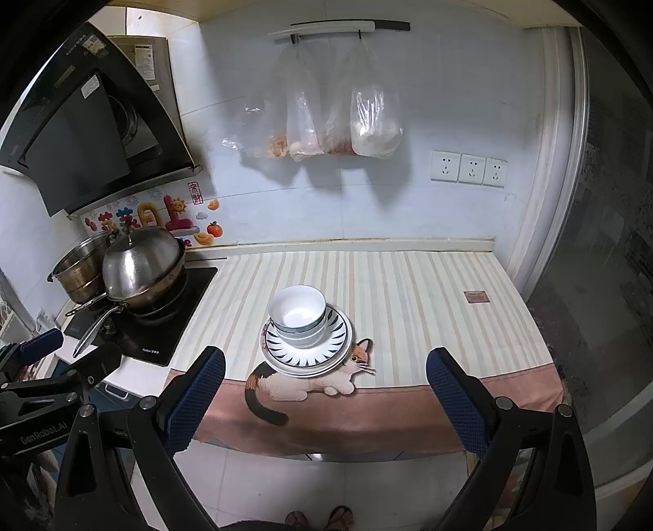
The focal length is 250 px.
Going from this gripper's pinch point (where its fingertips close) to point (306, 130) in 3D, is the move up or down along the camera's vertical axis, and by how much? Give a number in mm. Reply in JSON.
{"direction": "up", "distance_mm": 366}

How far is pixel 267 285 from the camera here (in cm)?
73.9

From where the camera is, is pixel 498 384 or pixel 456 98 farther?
pixel 456 98

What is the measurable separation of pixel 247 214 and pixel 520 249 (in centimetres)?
90.7

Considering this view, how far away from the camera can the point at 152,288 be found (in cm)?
55.6

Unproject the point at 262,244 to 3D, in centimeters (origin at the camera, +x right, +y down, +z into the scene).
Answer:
(-21.2, -11.4, 84.9)

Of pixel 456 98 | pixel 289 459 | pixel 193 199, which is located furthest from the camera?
pixel 289 459

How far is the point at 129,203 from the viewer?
74.1cm

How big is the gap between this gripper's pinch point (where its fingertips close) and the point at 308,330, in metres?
0.354

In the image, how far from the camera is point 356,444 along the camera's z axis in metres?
0.434

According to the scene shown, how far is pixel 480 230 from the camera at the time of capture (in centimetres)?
74.2

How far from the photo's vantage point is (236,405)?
17.93 inches

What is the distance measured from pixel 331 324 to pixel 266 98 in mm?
556

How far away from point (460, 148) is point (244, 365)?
80.7 cm

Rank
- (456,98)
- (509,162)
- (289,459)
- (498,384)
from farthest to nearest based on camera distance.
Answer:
(289,459)
(509,162)
(456,98)
(498,384)

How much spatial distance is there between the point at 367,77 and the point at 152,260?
2.322ft

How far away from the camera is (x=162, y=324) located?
0.634 m

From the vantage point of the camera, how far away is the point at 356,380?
0.490 m

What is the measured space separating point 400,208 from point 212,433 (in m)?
0.823

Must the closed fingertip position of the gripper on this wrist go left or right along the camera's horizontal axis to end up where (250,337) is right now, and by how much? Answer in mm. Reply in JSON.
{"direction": "left", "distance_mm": 184}

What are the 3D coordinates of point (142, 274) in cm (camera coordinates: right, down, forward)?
(-48.4, -0.8, 54.4)

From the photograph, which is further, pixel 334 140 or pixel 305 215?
pixel 305 215

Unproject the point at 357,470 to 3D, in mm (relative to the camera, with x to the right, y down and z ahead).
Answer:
(155, 889, 901)

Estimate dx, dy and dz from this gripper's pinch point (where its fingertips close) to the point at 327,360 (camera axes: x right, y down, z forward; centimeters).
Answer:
(0.5, 12.9, 35.5)

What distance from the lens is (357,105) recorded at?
0.441 metres

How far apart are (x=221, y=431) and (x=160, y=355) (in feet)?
0.852

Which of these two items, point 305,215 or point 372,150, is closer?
point 372,150
